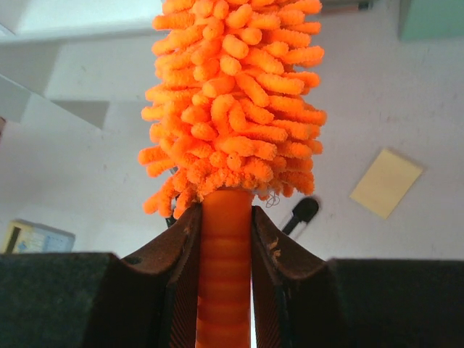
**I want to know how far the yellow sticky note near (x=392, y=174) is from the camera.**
roughly 35.6 centimetres

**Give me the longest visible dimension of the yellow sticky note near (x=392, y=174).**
roughly 7.6 centimetres

